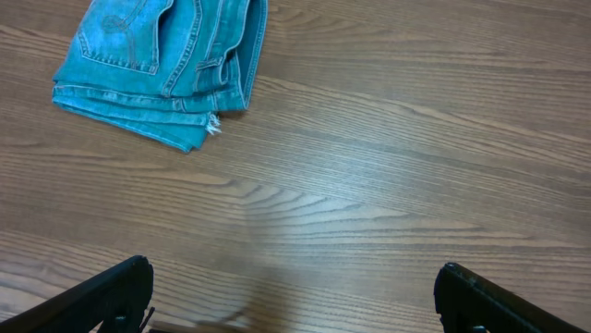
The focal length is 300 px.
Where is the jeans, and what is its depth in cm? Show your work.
Location: (157, 70)
Opposite edges: (72, 42), (252, 82)
Apparent size = √((252 − 72)² + (82 − 42)²) = 184 px
Real size ≈ 25.9 cm
Distance = focal length × real size ÷ apparent size = 300 × 25.9 ÷ 184 = 42.2 cm
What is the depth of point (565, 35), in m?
0.494
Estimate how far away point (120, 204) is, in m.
0.405
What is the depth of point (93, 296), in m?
0.068
